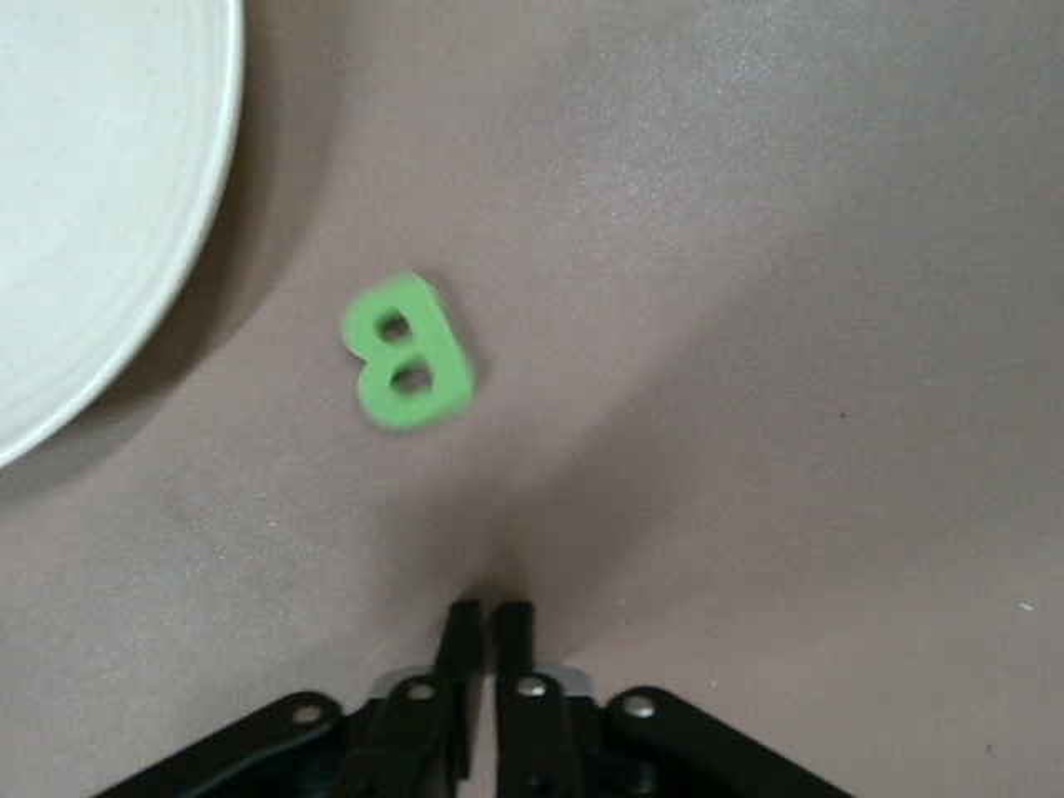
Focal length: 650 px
(1) Which horizontal direction should the cream-white plate at (120, 90) be moved so that it is in the centre of the image, not off to one side?
1: right
2: left
Solution: 1
(2) Taking the cream-white plate at (120, 90) as the fixed target, in which direction, right or left, must the green letter travel within the frame?
1: left
2: right
Solution: 1
(3) Would the green letter turn out too wide for fingers spreading to 0.048 metres?
1: Yes
2: No
Solution: 2
(4) To bring the cream-white plate at (120, 90) over to the green letter, does the robot need to move it down or up in the image?
1: down
2: up
Solution: 1
